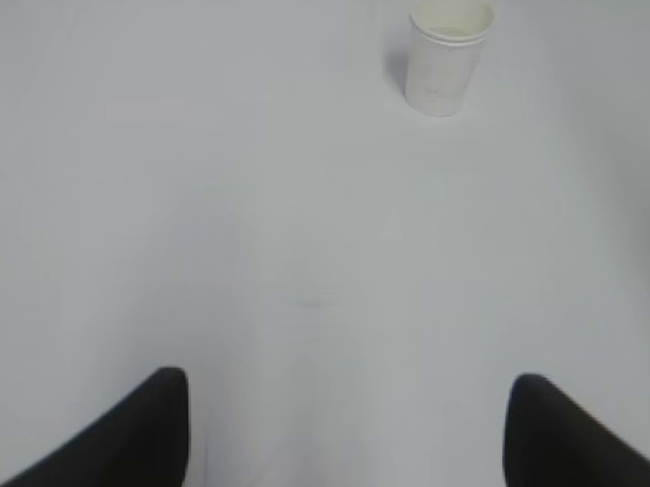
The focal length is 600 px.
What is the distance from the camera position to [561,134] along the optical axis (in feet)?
1.756

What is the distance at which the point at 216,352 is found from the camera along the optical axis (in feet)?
1.266

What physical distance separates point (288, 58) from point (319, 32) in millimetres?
55

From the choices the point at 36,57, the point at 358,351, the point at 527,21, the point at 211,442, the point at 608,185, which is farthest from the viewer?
the point at 527,21

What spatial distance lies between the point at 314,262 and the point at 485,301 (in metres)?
0.123

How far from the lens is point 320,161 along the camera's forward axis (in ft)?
1.638

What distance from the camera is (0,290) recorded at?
0.407 meters

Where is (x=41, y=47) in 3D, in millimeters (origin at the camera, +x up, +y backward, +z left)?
(182, -574, 263)

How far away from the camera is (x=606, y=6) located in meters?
0.675

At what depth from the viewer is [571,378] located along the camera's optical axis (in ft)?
1.262

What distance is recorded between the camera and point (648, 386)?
1.259ft

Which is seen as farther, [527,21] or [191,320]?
[527,21]

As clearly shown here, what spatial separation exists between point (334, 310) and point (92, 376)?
155 millimetres

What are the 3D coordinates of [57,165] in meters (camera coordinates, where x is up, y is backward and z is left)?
(0.061, -0.480, 0.208)

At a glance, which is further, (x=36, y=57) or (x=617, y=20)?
(x=617, y=20)

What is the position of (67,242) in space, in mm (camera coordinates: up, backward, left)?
(0, -434, 181)

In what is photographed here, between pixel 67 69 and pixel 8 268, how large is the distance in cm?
22.2

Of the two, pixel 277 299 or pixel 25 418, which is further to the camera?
pixel 277 299

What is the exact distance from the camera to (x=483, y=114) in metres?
0.547

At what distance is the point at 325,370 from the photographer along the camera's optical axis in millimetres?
381

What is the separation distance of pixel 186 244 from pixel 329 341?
0.420 feet

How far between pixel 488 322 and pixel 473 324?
1.0 centimetres

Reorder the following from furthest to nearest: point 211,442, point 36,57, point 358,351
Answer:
point 36,57, point 358,351, point 211,442
